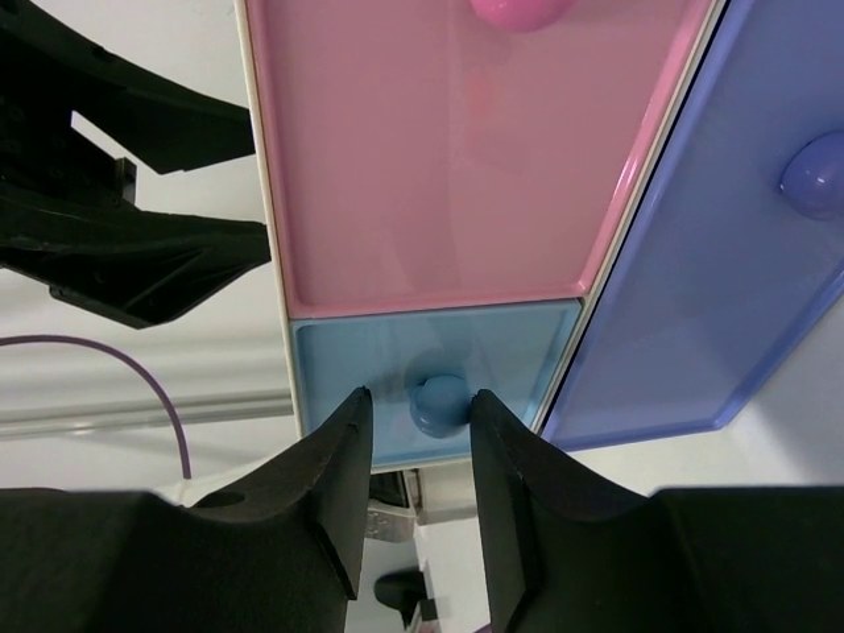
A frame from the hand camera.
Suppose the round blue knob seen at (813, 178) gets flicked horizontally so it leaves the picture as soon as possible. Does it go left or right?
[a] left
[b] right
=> b
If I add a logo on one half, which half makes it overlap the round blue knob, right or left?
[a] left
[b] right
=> b
